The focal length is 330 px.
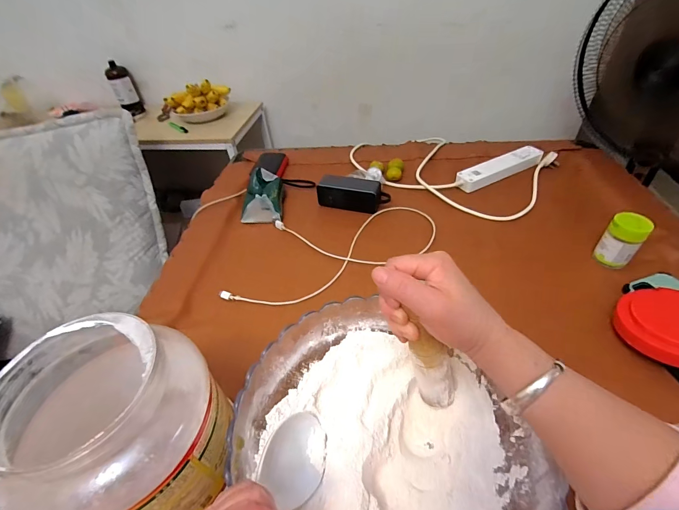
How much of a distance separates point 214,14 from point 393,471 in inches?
56.41

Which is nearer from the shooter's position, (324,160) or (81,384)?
(81,384)

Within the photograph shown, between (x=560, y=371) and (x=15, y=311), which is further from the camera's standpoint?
(x=15, y=311)

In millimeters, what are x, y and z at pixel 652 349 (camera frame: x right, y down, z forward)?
(390, 118, 413)

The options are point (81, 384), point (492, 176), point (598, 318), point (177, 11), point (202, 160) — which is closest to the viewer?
point (81, 384)

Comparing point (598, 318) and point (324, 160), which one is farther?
point (324, 160)

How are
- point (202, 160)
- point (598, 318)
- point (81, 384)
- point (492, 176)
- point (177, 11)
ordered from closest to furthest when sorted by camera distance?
point (81, 384), point (598, 318), point (492, 176), point (177, 11), point (202, 160)

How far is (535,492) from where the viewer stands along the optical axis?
0.28m

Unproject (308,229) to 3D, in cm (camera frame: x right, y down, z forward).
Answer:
(-6.4, -5.3, 68.2)

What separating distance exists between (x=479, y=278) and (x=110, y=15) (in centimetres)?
139.4

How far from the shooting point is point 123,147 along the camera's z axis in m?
0.86

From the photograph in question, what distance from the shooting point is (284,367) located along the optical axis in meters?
0.38

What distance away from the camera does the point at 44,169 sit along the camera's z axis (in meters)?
0.84

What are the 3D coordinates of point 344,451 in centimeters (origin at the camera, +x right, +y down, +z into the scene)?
(0.5, 19.6, 33.2)

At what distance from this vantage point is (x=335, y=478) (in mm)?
318

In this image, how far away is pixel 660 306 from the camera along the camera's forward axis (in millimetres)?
439

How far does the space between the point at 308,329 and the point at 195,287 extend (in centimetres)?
26.7

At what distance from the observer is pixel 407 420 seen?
1.244ft

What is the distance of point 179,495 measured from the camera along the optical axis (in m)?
0.27

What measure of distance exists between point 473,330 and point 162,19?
1.44m

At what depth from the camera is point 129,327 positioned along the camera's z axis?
0.27m

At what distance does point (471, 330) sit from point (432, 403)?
5.65 inches

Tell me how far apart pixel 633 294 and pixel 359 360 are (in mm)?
402
